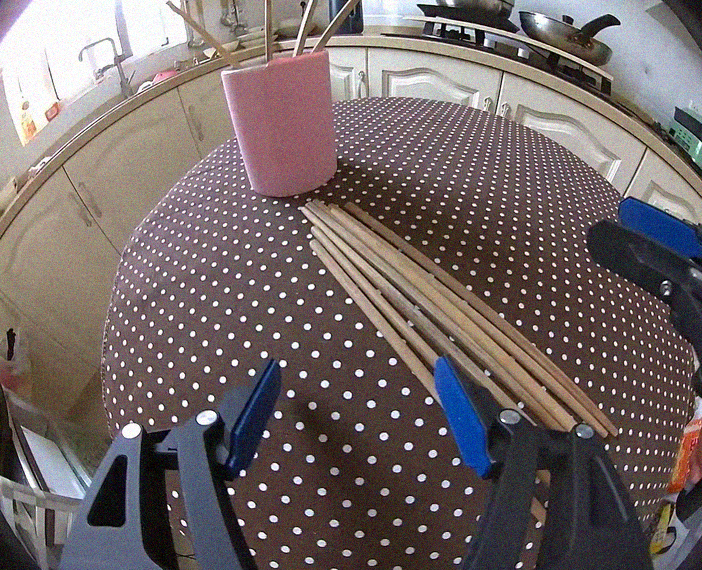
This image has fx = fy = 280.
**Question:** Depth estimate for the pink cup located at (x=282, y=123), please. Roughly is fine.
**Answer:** 18 cm.

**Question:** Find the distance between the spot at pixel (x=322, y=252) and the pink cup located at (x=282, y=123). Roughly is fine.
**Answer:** approx 11 cm

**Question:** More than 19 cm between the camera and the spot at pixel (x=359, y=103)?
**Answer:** Yes.

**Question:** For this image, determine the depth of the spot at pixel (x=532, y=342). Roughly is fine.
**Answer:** The spot at pixel (x=532, y=342) sits about 13 cm away.

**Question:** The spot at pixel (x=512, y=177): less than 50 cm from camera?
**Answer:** Yes.

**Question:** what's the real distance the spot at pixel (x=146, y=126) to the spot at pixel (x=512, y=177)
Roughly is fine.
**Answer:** About 92 cm, straight-line.

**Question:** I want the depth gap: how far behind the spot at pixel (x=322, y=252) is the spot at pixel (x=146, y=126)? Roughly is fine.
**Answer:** I'd say 39 cm.

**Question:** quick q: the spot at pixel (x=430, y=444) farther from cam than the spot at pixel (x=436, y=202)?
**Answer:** No.

